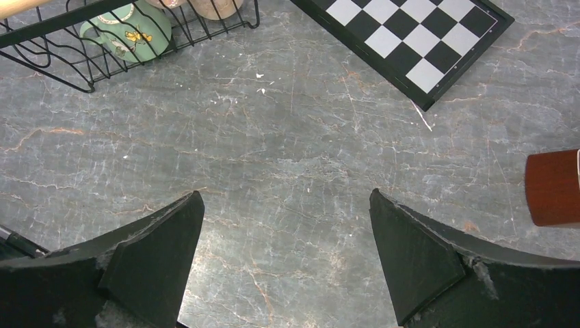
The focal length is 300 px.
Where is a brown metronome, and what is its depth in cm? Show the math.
Pixel: (554, 188)
Edge pixels: (552, 152), (552, 226)
Apparent size = 226 - 152 = 74 px
Real size ~ 8.8 cm
Depth = focal length * real size / apparent size = 300 * 8.8 / 74 = 35.7 cm
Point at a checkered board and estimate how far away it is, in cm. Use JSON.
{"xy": [411, 37], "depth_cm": 39.1}
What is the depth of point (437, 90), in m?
0.37
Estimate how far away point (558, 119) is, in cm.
39.4
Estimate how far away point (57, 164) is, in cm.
43.1
